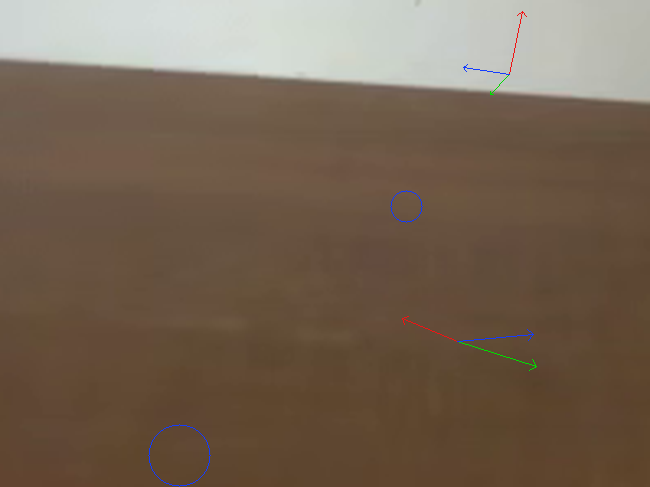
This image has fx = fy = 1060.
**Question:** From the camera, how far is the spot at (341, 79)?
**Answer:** about 0.639m

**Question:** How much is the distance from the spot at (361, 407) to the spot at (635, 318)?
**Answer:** about 0.121m

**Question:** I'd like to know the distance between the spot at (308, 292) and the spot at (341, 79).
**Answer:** about 0.226m

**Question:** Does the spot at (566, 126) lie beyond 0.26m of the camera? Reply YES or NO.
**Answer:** YES

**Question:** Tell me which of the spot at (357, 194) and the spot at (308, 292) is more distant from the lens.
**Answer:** the spot at (357, 194)

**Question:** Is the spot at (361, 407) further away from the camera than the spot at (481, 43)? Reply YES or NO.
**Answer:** NO

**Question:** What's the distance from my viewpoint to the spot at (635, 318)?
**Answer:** about 0.419m

